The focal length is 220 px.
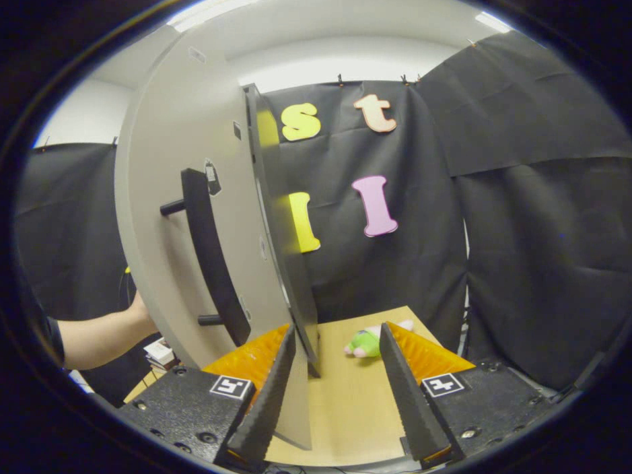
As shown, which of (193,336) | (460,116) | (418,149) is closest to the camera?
(193,336)

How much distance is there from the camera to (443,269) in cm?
94.5

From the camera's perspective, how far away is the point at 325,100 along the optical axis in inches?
36.83

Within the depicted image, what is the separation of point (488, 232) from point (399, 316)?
60.0 centimetres

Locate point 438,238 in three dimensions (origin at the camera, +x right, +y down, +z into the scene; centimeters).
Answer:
(59.4, 0.6, 93.5)

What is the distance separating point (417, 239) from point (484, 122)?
71.6cm

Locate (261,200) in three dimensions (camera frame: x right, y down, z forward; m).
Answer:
(-0.115, -0.085, 0.439)

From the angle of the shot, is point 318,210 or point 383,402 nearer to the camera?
point 383,402

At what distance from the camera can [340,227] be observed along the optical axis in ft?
3.226

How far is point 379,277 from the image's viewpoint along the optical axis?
97.9cm

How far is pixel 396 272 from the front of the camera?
3.190 feet

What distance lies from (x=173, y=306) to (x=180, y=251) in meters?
0.046

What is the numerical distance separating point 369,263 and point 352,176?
474 mm

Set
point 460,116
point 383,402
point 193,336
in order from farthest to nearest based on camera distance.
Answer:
1. point 460,116
2. point 383,402
3. point 193,336

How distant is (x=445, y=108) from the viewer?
74.2 centimetres

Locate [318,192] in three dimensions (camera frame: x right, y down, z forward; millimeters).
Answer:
(11, -236, 990)

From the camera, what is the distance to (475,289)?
0.880 meters

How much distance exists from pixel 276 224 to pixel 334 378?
1.726 feet

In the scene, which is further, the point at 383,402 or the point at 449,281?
the point at 449,281

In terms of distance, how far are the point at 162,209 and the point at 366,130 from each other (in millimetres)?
1057

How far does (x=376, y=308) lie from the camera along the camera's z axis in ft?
3.246

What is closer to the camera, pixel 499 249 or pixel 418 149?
pixel 499 249

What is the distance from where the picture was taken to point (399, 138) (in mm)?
911
